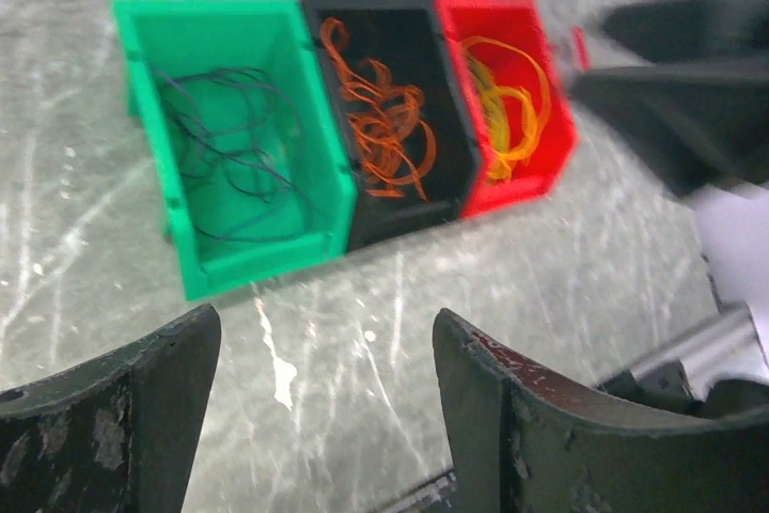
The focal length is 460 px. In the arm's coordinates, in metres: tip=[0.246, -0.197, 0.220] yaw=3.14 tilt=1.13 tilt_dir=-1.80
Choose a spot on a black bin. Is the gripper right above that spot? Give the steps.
Black bin: at (393, 29)
Going straight down, the gripper lands at: (209, 331)
Gap right in the image ≈ 0.116 m
Gap up in the image ≈ 0.240 m
Image right, in the arm's axes = (cos(yaw), sin(yaw)) = (cos(3.14), sin(3.14)) = (-1.000, 0.002)
Image up, in the arm's axes = (-sin(yaw), cos(yaw)) = (-0.002, -1.000)
Move = gap right × image right + gap up × image up = 0.116 × (-1.000, 0.002) + 0.240 × (-0.002, -1.000) = (-0.116, -0.240) m
Goal = tip + move = (0.246, -0.197) + (-0.116, -0.240) = (0.130, -0.437) m
Length of the move = √((-0.116)² + (-0.240)²) = 0.267 m
Lined up (within 0.02 m)? 0.267 ≥ 0.02, so no
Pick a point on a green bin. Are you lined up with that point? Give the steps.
Green bin: at (186, 37)
Going straight down, the gripper lands at: (209, 331)
Gap right in the image ≈ -0.038 m
Gap up in the image ≈ 0.187 m
Image right, in the arm's axes = (cos(yaw), sin(yaw)) = (cos(3.14), sin(3.14)) = (-1.000, 0.002)
Image up, in the arm's axes = (-sin(yaw), cos(yaw)) = (-0.002, -1.000)
Move = gap right × image right + gap up × image up = -0.038 × (-1.000, 0.002) + 0.187 × (-0.002, -1.000) = (0.038, -0.187) m
Goal = tip + move = (0.246, -0.197) + (0.038, -0.187) = (0.284, -0.384) m
Length of the move = √(0.038² + (-0.187)²) = 0.191 m
Lined up (within 0.02 m)? 0.191 ≥ 0.02, so no
